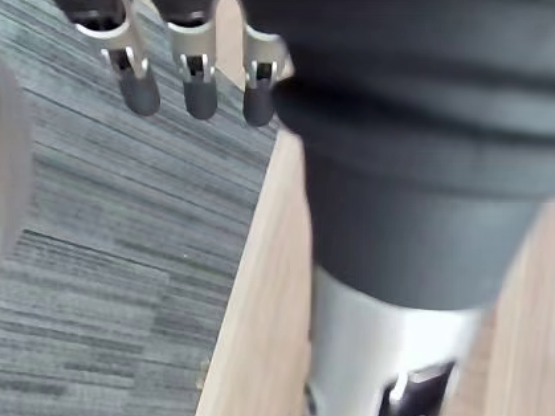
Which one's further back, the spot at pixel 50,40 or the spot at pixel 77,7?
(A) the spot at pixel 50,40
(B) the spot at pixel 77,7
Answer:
A
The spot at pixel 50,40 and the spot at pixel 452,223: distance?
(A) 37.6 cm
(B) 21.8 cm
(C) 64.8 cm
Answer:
C
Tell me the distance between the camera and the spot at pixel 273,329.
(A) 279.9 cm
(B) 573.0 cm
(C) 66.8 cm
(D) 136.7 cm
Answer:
C
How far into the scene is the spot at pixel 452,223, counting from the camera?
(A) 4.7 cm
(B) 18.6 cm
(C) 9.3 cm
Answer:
A
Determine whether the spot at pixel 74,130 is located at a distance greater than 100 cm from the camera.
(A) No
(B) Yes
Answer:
A
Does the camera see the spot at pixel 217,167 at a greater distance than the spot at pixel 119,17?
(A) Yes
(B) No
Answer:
A
